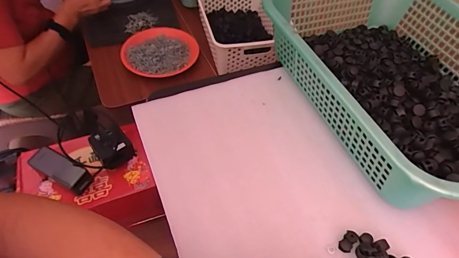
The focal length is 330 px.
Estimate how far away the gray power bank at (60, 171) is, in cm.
72.5
